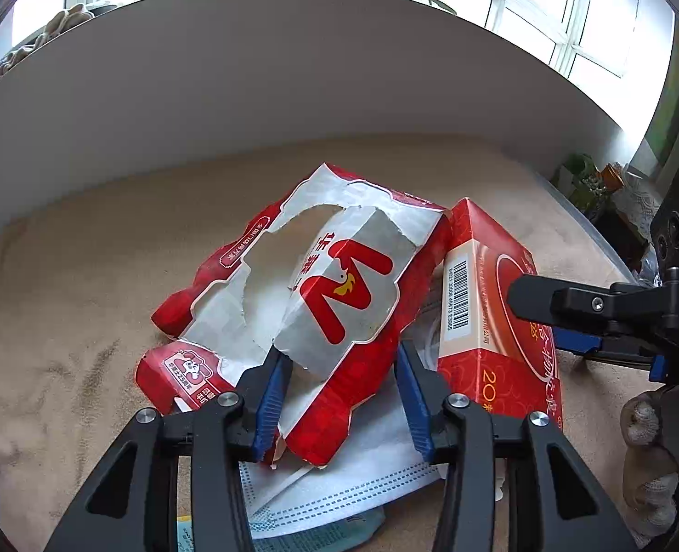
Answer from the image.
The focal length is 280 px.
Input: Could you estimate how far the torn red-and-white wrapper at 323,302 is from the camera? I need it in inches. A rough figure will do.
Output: 4 in
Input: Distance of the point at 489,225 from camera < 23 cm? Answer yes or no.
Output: Yes
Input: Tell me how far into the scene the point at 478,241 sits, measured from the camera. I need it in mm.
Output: 130 mm
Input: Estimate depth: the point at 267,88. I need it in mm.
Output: 198 mm
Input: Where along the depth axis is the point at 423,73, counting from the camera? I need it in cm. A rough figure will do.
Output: 23 cm
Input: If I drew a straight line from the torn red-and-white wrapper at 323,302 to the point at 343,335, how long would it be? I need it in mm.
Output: 14 mm
